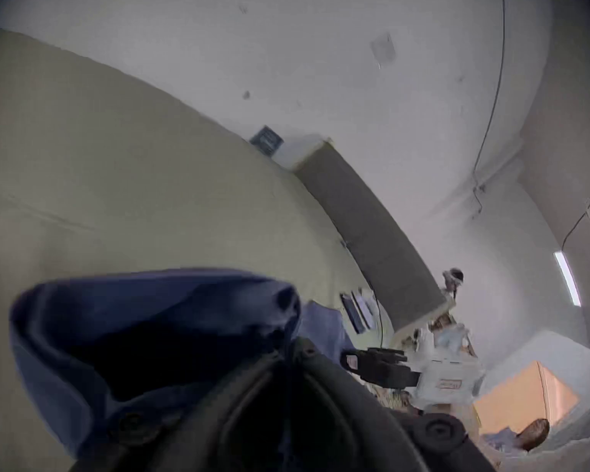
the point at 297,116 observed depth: 113 centimeters.
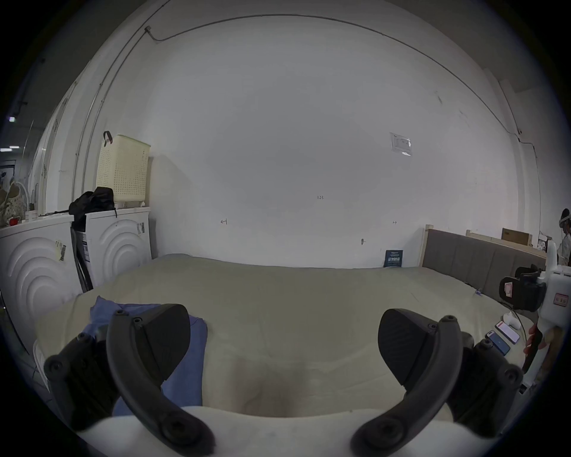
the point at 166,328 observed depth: 6 centimeters.
